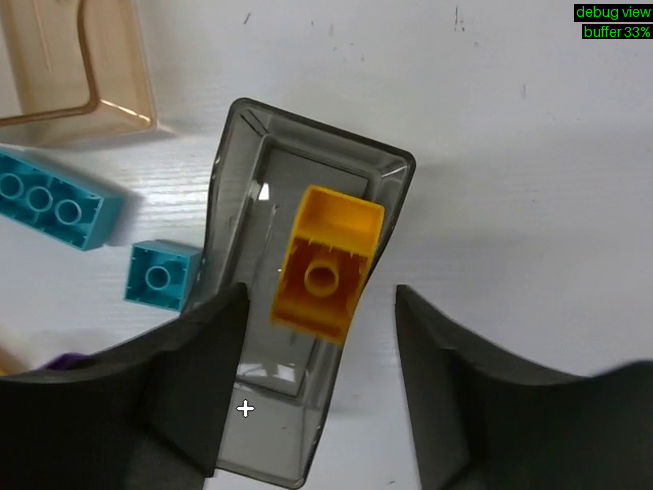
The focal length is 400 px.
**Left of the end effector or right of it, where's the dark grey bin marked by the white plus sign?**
left

